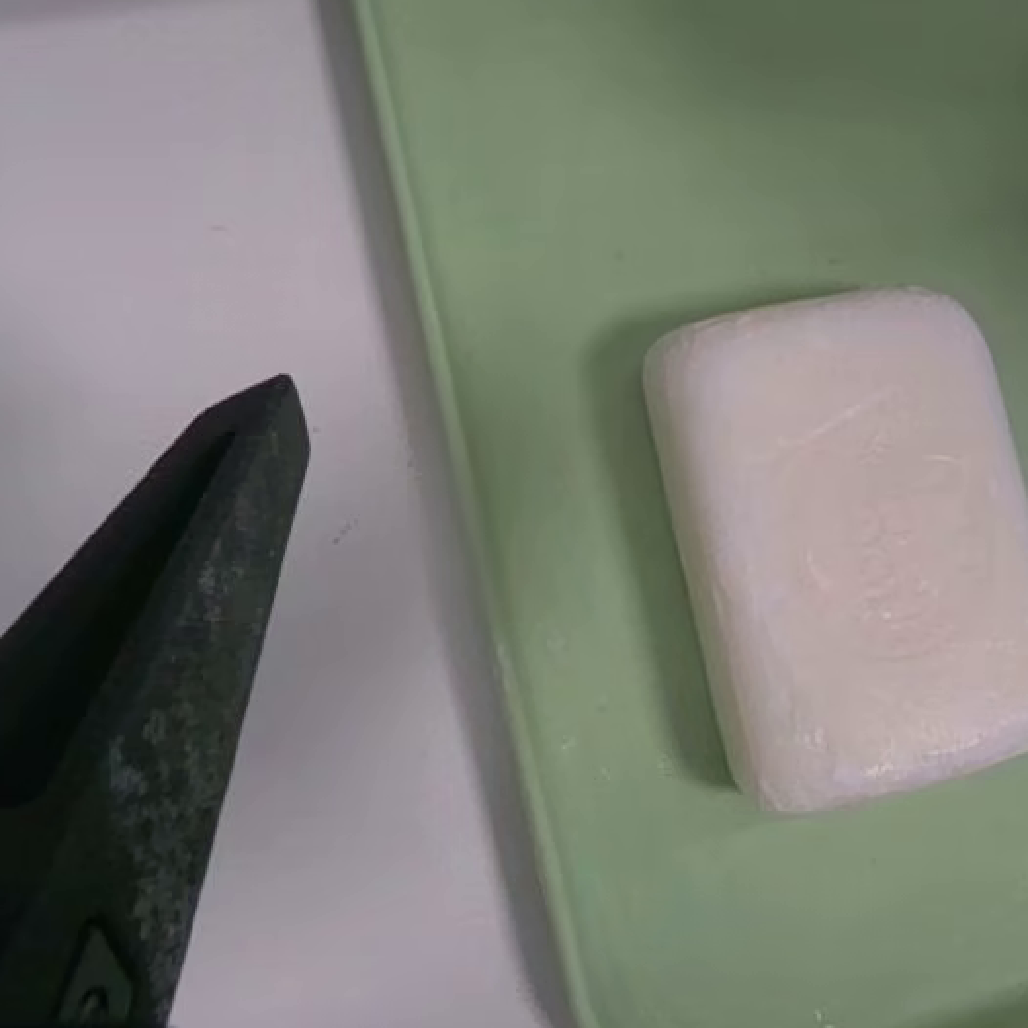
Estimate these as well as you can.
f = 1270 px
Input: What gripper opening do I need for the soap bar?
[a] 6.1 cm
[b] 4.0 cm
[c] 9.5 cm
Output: [a] 6.1 cm
